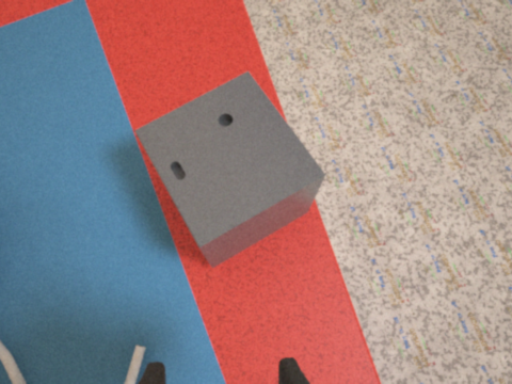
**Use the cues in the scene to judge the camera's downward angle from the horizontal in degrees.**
70 degrees

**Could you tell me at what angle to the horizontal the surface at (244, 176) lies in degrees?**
0 degrees

